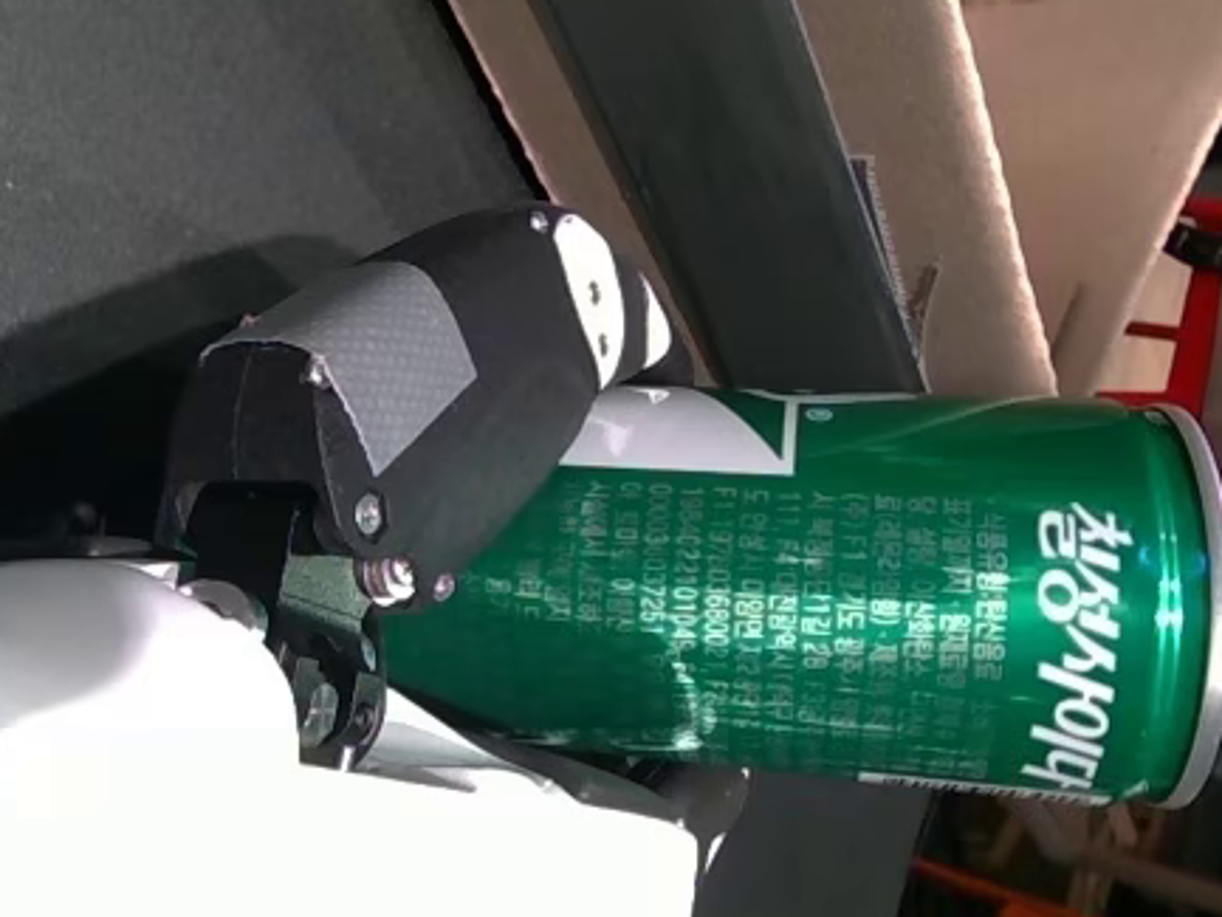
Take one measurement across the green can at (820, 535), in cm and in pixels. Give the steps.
Actual size ~ 4.2 cm
Opposite edges: (798, 769), (833, 398)
Apparent size = sqrt((833 - 798)**2 + (769 - 398)**2) = 373 px
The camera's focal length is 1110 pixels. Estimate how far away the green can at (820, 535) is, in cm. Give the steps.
Depth = focal length * actual size / apparent size = 1110 * 4.2 / 373 = 12.5 cm
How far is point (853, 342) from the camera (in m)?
0.210
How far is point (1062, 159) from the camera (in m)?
0.267
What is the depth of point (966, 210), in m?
0.179
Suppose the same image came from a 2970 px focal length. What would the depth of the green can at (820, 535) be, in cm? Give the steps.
Depth = focal length * actual size / apparent size = 2970 * 4.2 / 373 = 33.4 cm
